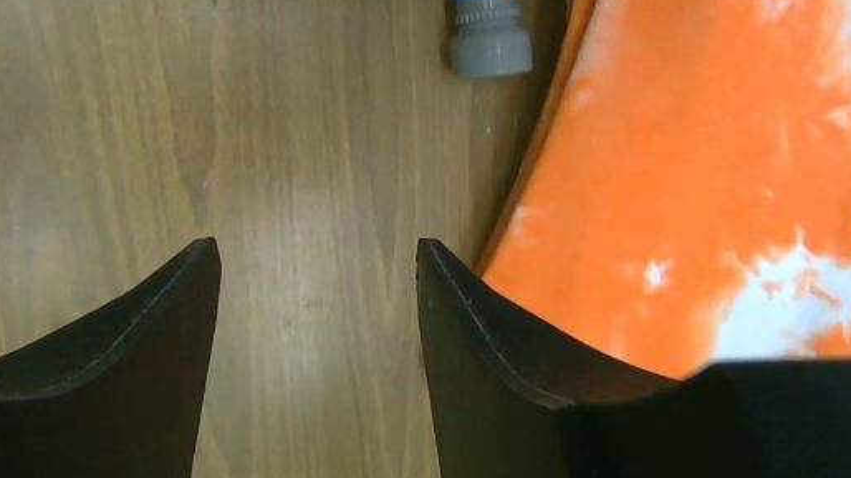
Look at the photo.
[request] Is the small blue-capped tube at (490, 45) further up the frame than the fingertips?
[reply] Yes.
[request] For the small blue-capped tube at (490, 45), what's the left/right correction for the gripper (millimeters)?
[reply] Should be 65 mm right.
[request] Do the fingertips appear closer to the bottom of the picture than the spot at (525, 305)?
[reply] No.
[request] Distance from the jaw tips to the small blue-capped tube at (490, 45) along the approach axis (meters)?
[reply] The small blue-capped tube at (490, 45) is 0.118 m ahead.
